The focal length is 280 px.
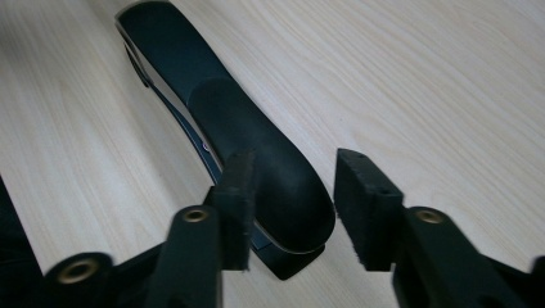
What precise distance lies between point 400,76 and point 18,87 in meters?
0.336

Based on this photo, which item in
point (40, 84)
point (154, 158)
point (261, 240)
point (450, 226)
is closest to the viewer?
point (450, 226)

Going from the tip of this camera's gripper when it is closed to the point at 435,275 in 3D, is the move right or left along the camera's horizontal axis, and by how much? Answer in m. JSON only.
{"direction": "right", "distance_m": 0.022}

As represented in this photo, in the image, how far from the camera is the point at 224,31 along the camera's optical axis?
268mm

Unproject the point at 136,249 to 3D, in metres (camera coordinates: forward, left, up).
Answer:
(0.193, 0.094, -0.067)

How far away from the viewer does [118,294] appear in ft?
0.198

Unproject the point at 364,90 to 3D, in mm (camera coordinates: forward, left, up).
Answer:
(247, -82, 56)

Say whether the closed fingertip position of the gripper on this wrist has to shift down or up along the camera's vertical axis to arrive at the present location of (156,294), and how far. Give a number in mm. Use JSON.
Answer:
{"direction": "down", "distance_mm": 18}

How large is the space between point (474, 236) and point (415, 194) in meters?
0.050

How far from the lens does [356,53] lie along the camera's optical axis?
0.863 ft

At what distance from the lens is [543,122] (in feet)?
0.791

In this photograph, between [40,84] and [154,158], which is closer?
[154,158]

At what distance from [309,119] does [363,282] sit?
129mm

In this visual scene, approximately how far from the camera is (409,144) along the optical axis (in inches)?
9.02

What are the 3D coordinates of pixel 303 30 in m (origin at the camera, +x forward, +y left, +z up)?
(0.271, -0.031, 0.121)

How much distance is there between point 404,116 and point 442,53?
8.6cm

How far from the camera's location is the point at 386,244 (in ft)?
0.247

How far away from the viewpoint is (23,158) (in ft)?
0.707

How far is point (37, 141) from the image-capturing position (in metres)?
0.221

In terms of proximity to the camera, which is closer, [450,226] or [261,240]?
[450,226]

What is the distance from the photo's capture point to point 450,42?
272 millimetres

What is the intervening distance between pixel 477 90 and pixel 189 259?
0.293 meters

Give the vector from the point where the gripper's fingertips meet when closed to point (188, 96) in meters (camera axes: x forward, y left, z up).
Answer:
(0.039, 0.054, 0.037)

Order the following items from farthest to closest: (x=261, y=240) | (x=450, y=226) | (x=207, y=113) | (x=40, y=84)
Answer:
1. (x=40, y=84)
2. (x=261, y=240)
3. (x=207, y=113)
4. (x=450, y=226)

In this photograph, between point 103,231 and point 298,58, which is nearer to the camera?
point 103,231

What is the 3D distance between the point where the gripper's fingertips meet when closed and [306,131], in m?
0.122

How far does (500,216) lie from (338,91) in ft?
0.516
